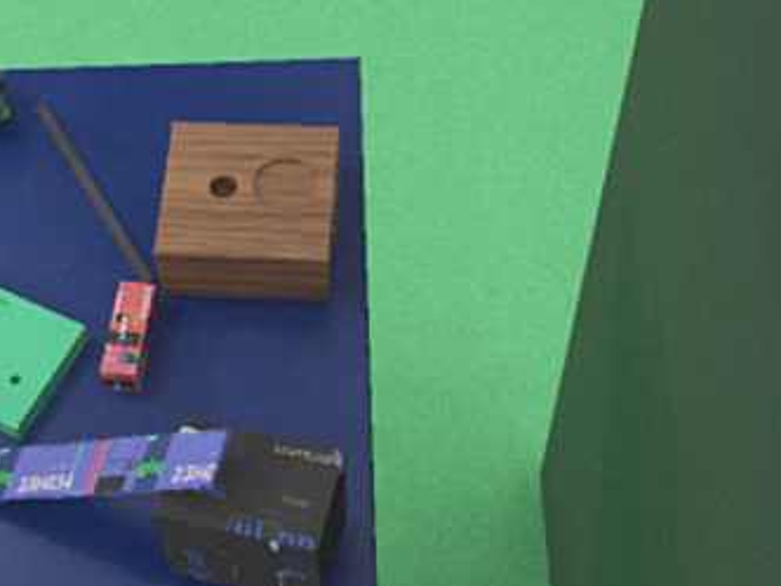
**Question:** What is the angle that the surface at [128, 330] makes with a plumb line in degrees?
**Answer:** 90

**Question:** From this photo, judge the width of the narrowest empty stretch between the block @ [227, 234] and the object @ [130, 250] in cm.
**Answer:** 0.8

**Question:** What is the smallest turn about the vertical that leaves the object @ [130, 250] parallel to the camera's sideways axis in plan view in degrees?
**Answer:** 59

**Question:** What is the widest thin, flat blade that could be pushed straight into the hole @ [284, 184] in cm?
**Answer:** 4.8

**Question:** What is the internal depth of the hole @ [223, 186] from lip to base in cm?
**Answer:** 1.8

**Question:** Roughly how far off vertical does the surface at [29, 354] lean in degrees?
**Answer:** 90

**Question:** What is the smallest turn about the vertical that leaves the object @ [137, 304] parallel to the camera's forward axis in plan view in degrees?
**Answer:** 5

